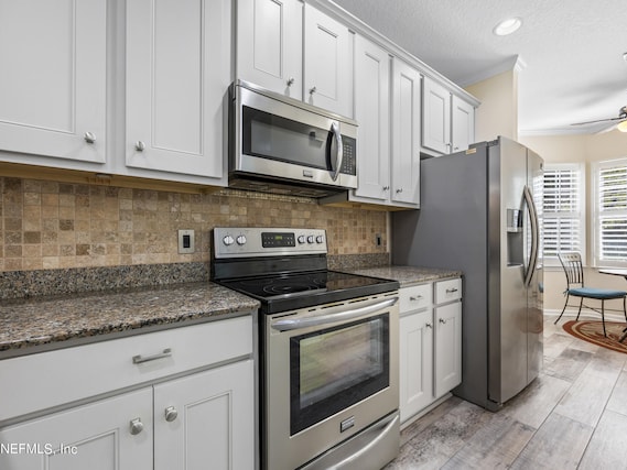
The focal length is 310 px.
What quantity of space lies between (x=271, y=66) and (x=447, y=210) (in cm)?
154

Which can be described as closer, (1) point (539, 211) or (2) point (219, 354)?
(2) point (219, 354)

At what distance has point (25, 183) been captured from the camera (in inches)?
47.7

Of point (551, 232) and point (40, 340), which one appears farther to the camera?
point (551, 232)

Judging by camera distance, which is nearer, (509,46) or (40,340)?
(40,340)

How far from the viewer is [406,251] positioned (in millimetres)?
2544

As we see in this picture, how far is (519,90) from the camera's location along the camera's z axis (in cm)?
330

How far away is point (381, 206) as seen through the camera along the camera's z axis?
2.27 metres

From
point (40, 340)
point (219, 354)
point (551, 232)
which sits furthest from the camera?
point (551, 232)

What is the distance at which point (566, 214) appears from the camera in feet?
14.7

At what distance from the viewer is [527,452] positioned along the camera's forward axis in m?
1.65

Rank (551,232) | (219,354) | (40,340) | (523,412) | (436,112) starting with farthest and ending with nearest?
(551,232) > (436,112) > (523,412) > (219,354) > (40,340)

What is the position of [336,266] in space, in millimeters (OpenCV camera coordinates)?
(166, 229, 2216)

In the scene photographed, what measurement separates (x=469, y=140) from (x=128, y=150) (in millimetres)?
2855

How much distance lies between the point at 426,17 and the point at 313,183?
1549mm

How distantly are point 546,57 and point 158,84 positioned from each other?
3141 mm

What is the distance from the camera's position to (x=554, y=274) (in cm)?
449

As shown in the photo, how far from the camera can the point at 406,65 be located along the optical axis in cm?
224

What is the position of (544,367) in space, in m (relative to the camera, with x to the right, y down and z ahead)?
(2.03, 1.16, 2.73)

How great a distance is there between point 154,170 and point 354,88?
129 cm

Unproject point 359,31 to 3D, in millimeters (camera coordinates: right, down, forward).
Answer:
(286, -1266, 1910)

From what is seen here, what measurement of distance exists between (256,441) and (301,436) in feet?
0.61

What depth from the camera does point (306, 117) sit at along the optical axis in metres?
1.59
